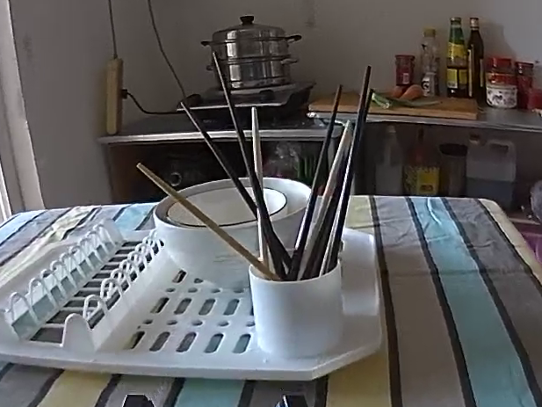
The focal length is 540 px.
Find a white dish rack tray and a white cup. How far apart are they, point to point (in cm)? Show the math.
White dish rack tray: pixel (127, 284), depth ≈ 52.9 cm
White cup: pixel (299, 319), depth ≈ 37.3 cm
Offset in the image plane ≈ 14.4 cm
Depth offset = 52.9 - 37.3 = 15.6 cm
Distance = sqrt(offset in the image plane^2 + depth offset^2) = sqrt(14.4^2 + 15.6^2) = 21.2 cm
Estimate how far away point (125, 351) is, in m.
0.427
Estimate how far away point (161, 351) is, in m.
0.421
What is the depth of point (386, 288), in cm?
48.9
